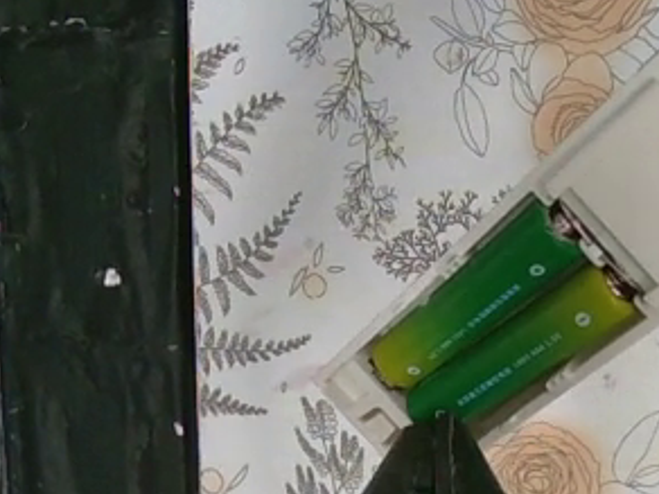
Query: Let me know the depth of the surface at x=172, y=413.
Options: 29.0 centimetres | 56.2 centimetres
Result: 29.0 centimetres
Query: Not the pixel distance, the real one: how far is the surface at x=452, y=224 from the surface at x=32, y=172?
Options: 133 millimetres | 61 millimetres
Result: 133 millimetres
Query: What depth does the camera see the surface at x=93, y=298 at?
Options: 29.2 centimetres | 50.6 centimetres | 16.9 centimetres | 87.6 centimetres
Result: 29.2 centimetres
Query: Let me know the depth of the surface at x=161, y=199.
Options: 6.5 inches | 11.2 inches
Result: 11.2 inches
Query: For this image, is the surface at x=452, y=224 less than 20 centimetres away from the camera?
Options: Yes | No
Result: No
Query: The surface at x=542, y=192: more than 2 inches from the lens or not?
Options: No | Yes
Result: Yes
